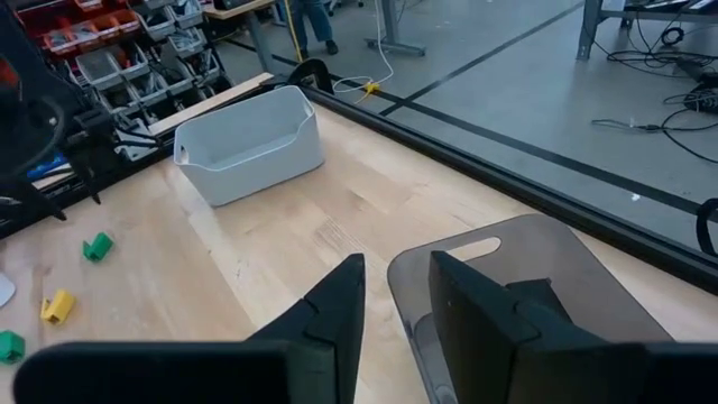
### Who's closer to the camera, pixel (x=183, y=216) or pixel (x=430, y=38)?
Pixel (x=183, y=216)

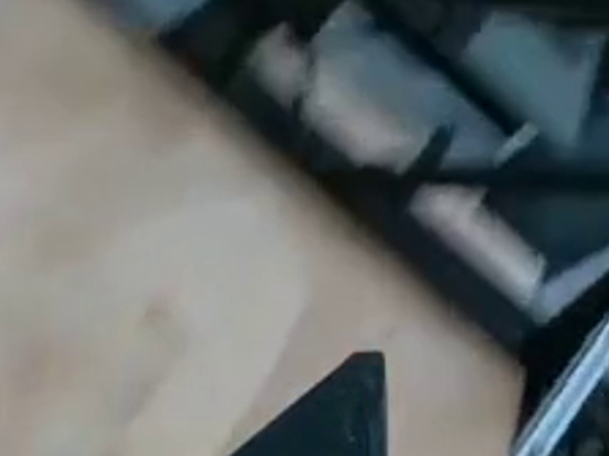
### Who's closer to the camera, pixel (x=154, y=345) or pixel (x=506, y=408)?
Pixel (x=154, y=345)

